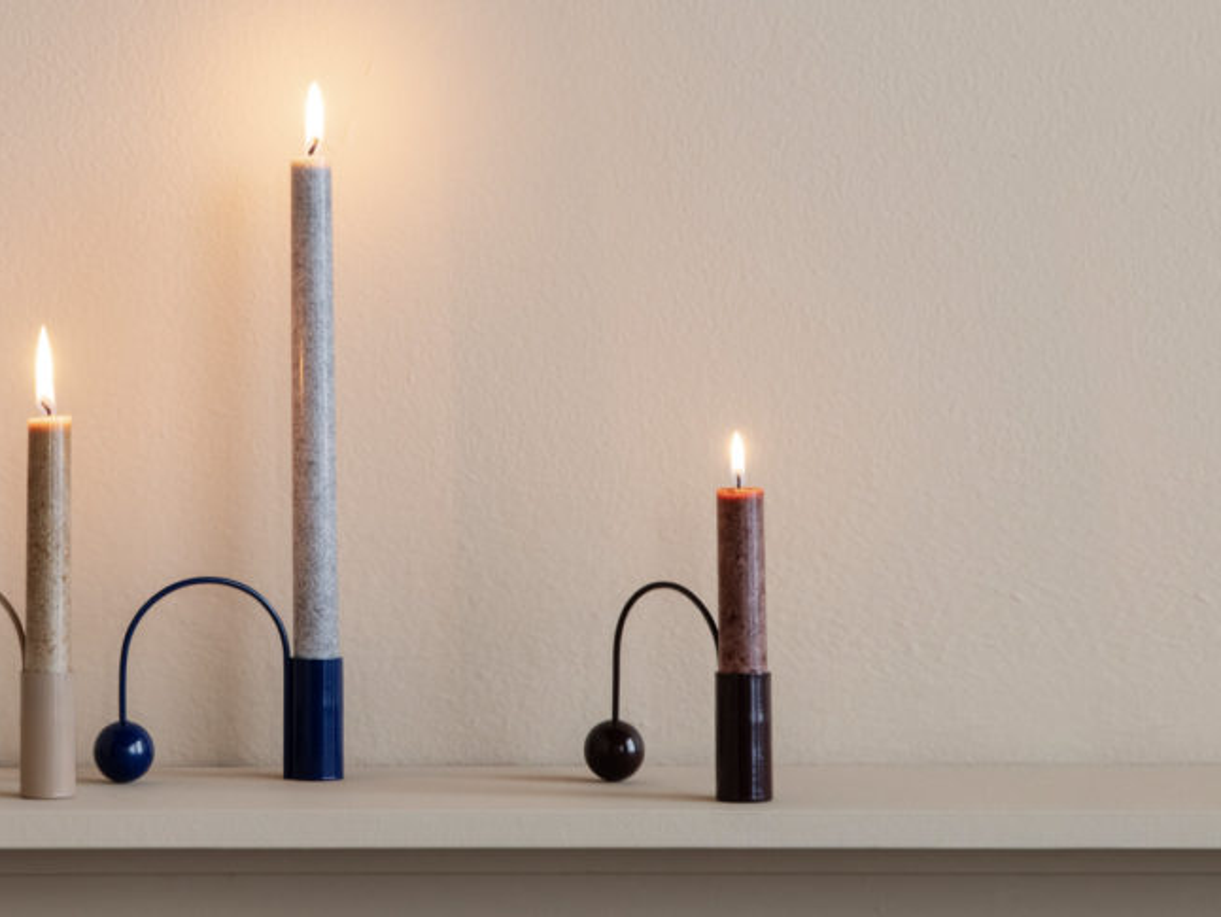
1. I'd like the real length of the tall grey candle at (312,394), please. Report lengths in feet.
around 1.0 ft
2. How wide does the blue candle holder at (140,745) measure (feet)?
around 0.4 ft
